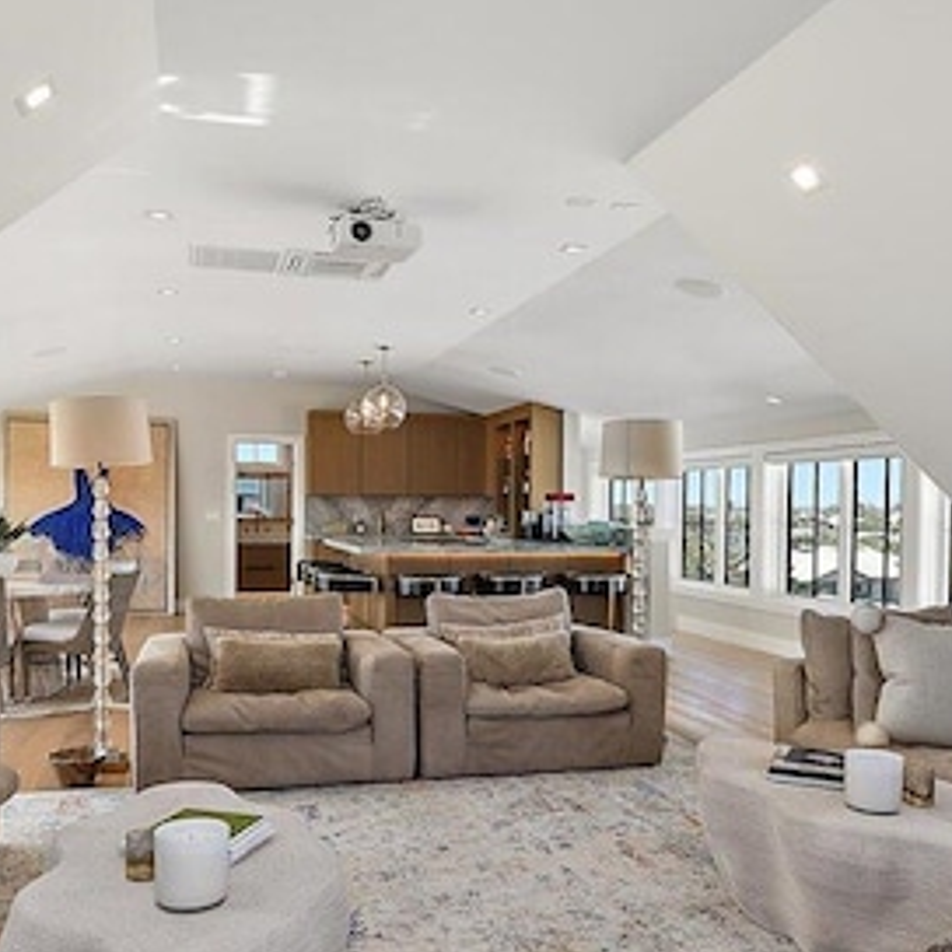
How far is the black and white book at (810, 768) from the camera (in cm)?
318.8
